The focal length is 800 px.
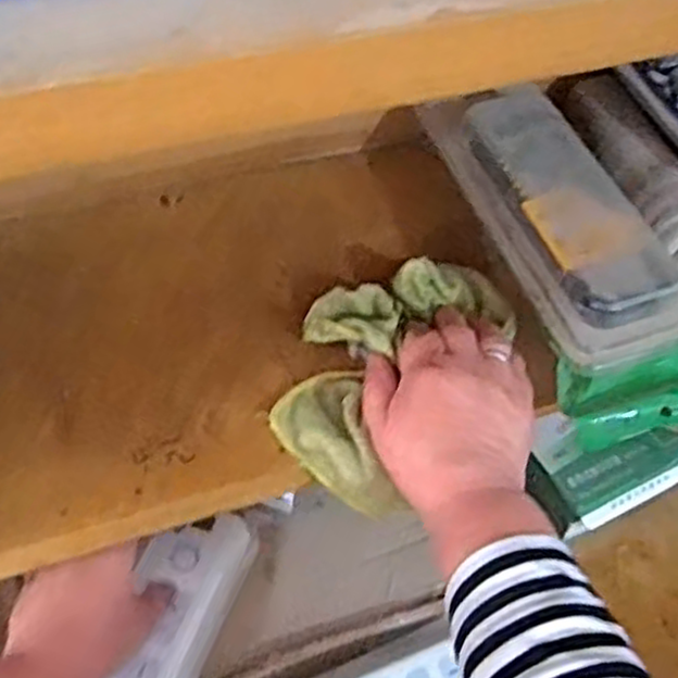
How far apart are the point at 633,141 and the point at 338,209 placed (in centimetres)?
21.1

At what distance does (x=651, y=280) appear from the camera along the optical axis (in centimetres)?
43.1

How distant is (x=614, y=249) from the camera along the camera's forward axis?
43.6 cm

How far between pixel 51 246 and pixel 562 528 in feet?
1.529

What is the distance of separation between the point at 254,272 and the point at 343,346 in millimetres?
86

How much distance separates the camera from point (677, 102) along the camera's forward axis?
0.531 meters

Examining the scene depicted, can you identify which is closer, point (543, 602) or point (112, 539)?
point (543, 602)

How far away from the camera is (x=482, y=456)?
1.353 feet

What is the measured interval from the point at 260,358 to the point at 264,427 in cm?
5.1

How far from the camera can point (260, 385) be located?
491mm

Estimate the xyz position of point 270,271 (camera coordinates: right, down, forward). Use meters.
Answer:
(-0.046, -0.045, 0.541)

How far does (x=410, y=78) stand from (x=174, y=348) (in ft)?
0.961

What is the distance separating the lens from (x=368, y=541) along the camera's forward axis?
586 mm

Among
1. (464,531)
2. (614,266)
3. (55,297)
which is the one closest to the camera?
(464,531)

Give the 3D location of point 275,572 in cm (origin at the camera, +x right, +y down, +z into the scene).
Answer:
(-4.5, 16.6, 58.0)

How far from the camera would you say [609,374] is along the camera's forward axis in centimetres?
45.3

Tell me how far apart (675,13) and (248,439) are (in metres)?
0.309

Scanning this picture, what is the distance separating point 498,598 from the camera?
1.159 ft

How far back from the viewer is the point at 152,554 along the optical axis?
550 mm

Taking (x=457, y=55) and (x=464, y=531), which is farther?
(x=464, y=531)

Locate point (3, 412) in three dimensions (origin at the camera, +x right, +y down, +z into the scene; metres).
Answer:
(-0.195, 0.043, 0.484)

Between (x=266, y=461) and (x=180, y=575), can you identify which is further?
(x=180, y=575)

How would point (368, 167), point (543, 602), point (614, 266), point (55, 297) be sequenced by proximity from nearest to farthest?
point (543, 602), point (614, 266), point (55, 297), point (368, 167)
